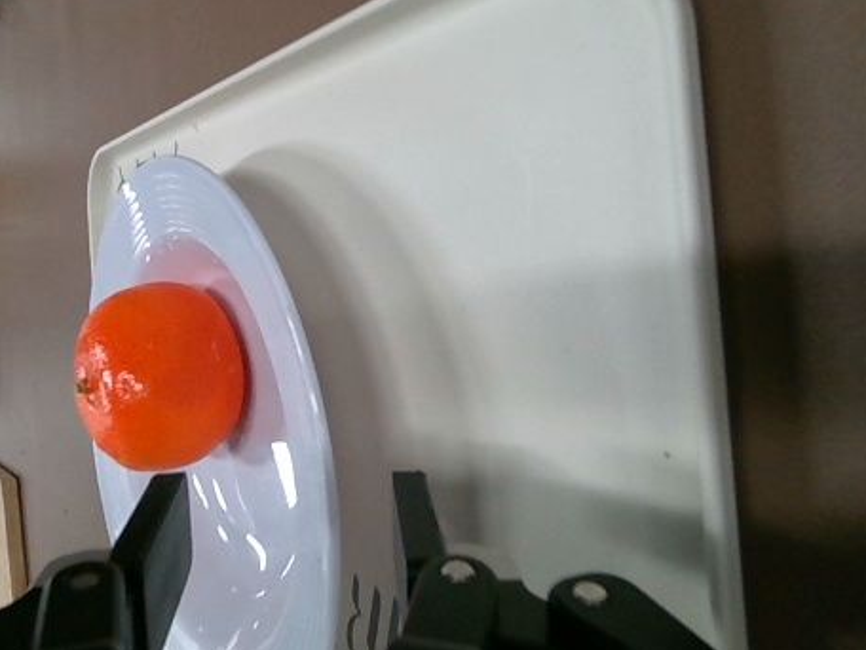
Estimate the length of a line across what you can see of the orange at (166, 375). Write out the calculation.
Real size ≈ 6.5 cm
Edge pixels: (76, 387), (248, 366)
Size in pixels = sqrt((248 - 76)^2 + (387 - 366)^2) = 173 px
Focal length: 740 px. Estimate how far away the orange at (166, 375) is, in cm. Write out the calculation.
Distance = focal length * real size / size in pixels = 740 * 6.5 / 173 = 27.8 cm
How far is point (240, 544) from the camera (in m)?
0.304
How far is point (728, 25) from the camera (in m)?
0.140
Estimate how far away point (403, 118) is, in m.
0.215
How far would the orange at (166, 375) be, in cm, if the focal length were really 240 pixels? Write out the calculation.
Distance = focal length * real size / size in pixels = 240 * 6.5 / 173 = 9.0 cm
